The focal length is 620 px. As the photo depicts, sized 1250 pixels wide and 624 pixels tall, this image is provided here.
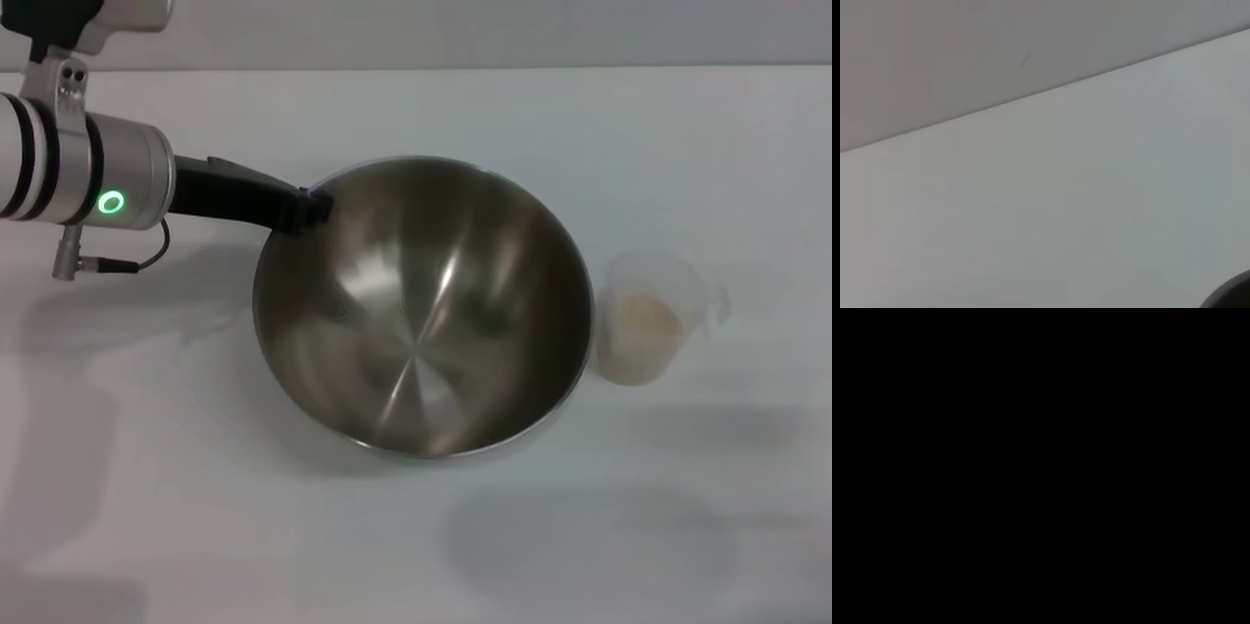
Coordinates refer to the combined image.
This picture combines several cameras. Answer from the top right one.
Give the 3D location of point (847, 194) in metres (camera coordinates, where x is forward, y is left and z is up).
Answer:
(0.365, 0.118, -0.024)

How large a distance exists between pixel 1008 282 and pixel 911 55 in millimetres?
142

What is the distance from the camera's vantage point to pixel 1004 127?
1.425 ft

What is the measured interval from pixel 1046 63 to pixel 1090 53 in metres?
0.037

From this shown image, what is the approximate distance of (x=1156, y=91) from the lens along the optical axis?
1.533 feet

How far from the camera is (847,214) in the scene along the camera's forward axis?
1.161 ft

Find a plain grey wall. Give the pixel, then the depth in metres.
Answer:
[931,33], 0.360 metres

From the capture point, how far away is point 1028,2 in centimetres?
38.7

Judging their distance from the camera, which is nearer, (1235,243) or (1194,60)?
(1235,243)

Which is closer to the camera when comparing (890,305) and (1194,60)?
(890,305)

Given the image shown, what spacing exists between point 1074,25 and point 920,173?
142 mm

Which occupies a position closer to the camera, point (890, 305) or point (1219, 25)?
point (890, 305)

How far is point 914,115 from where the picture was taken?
402mm

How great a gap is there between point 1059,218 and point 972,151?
84 millimetres

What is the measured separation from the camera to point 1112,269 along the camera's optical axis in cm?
33.9

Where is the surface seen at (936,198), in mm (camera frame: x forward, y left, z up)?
(380, 67, -27)

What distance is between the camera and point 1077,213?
370 mm

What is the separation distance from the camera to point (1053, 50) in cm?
43.3
